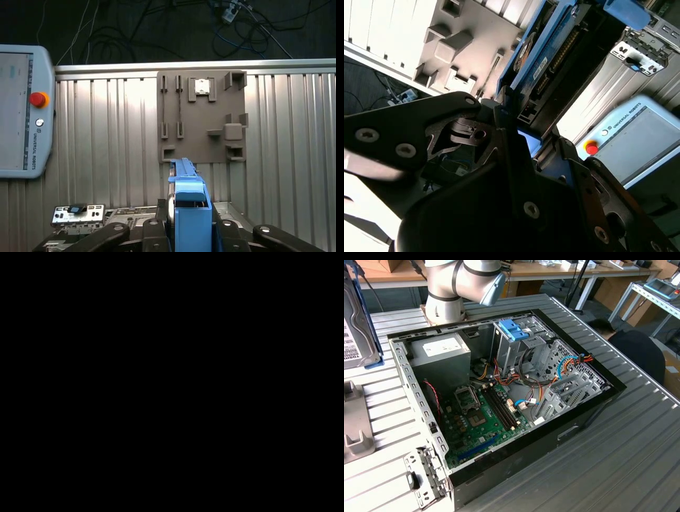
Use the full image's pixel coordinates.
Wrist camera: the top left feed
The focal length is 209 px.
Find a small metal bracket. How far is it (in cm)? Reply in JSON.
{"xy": [79, 215], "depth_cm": 35.5}
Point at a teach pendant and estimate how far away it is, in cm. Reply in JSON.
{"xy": [23, 110], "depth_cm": 45.6}
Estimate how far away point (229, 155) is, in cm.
46.9
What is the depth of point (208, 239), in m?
0.112
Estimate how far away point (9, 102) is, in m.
0.457
